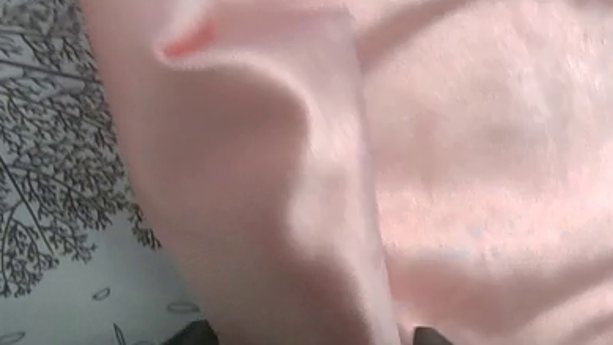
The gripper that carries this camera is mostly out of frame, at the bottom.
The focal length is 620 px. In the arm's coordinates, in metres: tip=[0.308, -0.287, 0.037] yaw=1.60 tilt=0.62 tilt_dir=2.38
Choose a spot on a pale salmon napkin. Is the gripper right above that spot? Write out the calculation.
Pale salmon napkin: at (405, 109)
Going straight down, the gripper lands at: (312, 340)
Error right in the picture ≈ 0.029 m
Error up in the picture ≈ 0.050 m
Picture right, in the arm's axes = (cos(yaw), sin(yaw)) = (cos(1.60), sin(1.60)) = (-0.029, 1.000)
Picture up, in the arm's axes = (-sin(yaw), cos(yaw)) = (-1.000, -0.029)
Move = error right × picture right + error up × picture up = 0.029 × (-0.029, 1.000) + 0.050 × (-1.000, -0.029) = (-0.051, 0.028) m
Target = tip + move = (0.308, -0.287) + (-0.051, 0.028) = (0.257, -0.259) m
Length of the move = √((-0.051)² + 0.028²) = 0.058 m
Lined up (within 0.02 m)? 0.058 ≥ 0.02, so no
